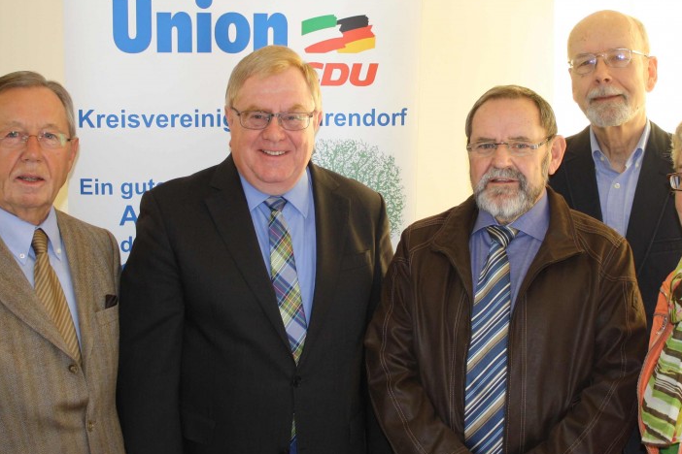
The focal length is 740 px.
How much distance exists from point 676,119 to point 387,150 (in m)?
1.82

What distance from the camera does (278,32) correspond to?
121 inches

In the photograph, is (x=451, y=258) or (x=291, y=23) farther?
(x=291, y=23)

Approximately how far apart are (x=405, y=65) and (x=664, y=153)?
1096 mm

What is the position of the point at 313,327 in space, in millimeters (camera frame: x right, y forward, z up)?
(-80, 2159, -290)

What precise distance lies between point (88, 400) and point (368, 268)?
35.0 inches

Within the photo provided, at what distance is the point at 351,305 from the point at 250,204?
1.43 feet

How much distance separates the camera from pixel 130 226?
311cm

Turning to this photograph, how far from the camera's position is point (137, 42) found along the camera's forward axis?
302cm

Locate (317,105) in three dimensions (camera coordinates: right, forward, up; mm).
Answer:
(-75, 2337, 386)

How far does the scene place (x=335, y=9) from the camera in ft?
10.0

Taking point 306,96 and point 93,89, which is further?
point 93,89

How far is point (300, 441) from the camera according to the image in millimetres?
2176

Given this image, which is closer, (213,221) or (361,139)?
(213,221)

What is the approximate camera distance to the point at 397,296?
2214mm

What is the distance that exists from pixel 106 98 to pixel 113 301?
3.65ft

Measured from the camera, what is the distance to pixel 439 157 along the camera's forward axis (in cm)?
403

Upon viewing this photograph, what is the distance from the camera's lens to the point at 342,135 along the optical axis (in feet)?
10.3

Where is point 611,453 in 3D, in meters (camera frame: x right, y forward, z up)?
(0.75, 2.05, -0.62)

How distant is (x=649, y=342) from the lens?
2.08 m

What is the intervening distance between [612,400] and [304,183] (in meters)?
1.09
